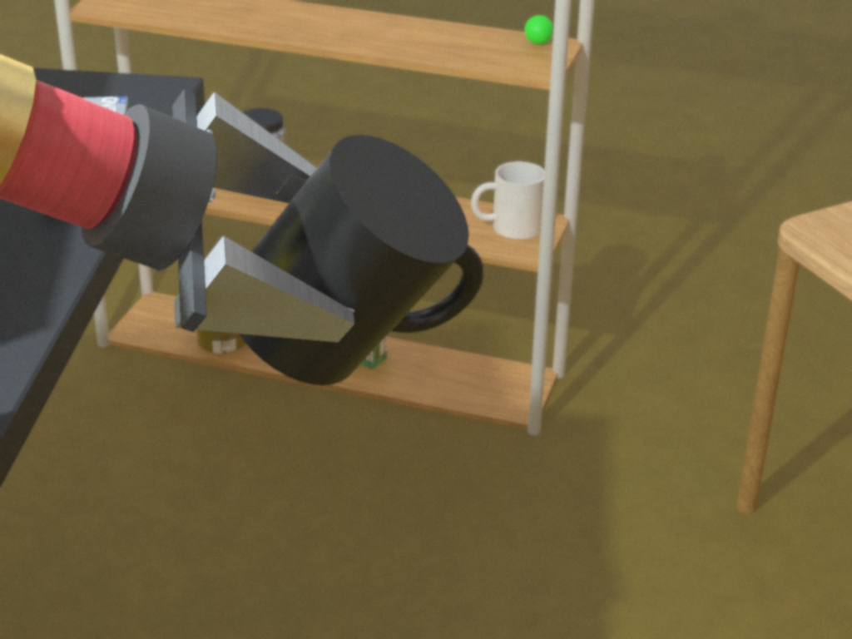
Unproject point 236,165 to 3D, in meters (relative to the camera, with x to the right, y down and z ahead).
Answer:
(-0.079, -0.064, 0.623)

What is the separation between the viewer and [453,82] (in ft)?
11.07

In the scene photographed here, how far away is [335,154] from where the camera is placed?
0.59 meters

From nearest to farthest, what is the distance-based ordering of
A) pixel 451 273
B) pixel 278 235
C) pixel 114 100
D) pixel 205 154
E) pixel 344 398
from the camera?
1. pixel 205 154
2. pixel 278 235
3. pixel 114 100
4. pixel 344 398
5. pixel 451 273

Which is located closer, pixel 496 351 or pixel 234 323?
pixel 234 323

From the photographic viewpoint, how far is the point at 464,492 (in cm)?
216.9

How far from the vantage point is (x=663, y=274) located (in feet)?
8.82

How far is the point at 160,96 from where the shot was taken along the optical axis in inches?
48.17

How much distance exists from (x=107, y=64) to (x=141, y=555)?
5.539ft

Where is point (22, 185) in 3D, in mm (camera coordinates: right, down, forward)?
(-146, -48, 541)

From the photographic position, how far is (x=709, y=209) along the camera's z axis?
9.496ft

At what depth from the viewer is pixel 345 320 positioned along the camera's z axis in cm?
58.9

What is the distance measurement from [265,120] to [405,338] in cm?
46.3

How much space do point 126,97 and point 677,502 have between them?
1.25 meters

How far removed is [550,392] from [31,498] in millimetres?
809

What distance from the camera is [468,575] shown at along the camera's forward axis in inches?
79.62

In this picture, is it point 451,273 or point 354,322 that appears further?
point 451,273
